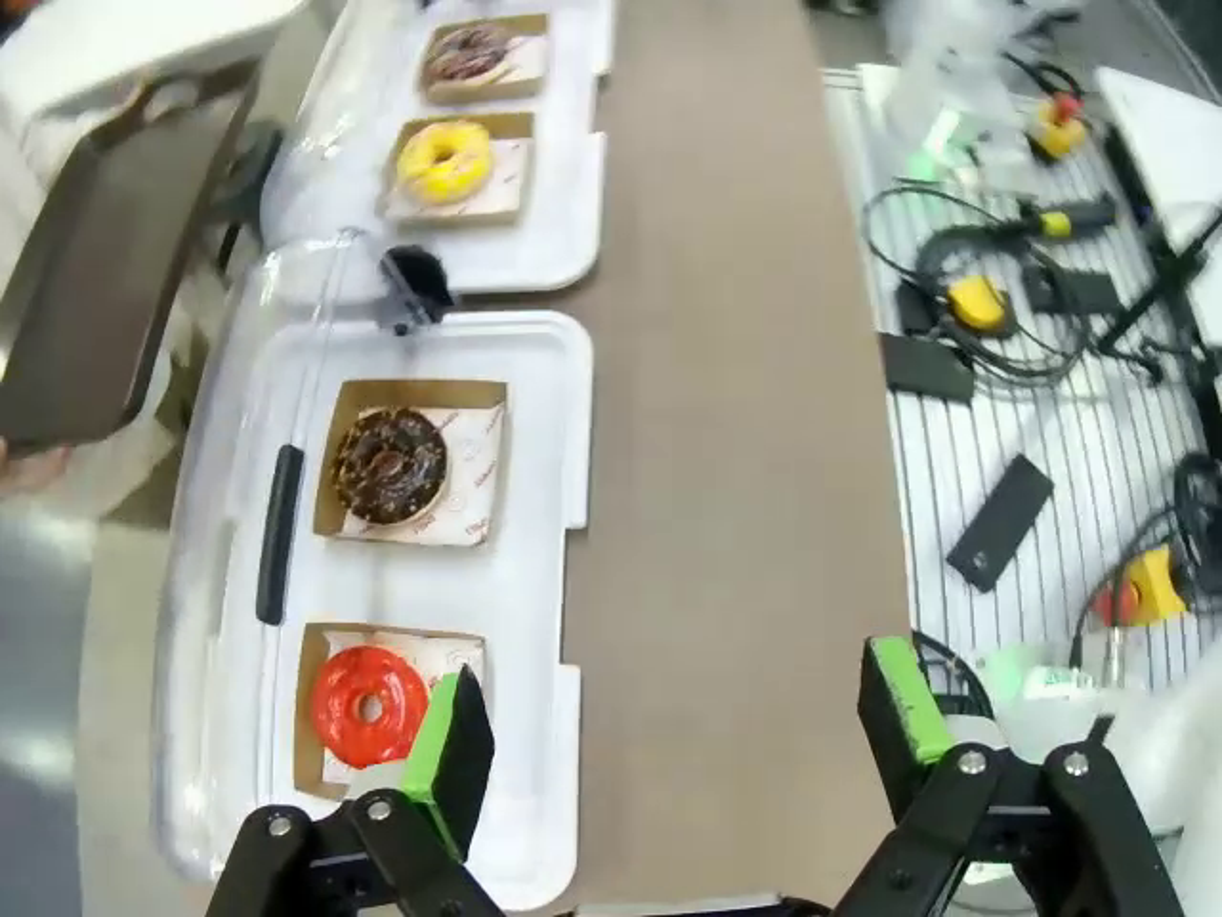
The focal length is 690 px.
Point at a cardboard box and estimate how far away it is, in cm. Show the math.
Pixel: (468, 411)
Opposite edges: (403, 543), (418, 381)
Size in pixels = sqrt((418 - 403)**2 + (543 - 381)**2) = 163 px
Physical size ~ 12.8 cm
Distance from the camera = focal length * physical size / size in pixels = 690 * 12.8 / 163 = 54.2 cm
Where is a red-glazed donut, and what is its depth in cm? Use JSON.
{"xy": [363, 673], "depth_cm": 45.4}
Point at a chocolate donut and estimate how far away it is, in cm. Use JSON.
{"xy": [388, 469], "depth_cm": 51.0}
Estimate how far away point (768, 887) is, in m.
0.422
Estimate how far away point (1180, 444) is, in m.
0.644
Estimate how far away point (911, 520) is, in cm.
64.9
